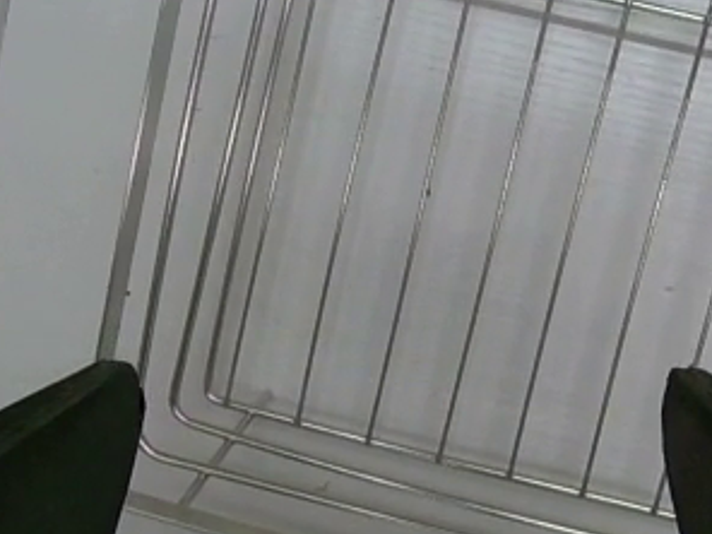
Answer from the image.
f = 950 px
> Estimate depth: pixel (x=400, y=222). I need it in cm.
40.2 cm from the camera.
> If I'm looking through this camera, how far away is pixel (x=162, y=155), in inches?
It's about 16.4 in away.
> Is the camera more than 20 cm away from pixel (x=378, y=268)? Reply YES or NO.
YES
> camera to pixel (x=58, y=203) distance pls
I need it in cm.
It's roughly 42.5 cm from the lens.
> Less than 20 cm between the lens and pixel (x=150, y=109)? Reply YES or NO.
NO
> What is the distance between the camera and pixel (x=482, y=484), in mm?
403 mm or so.
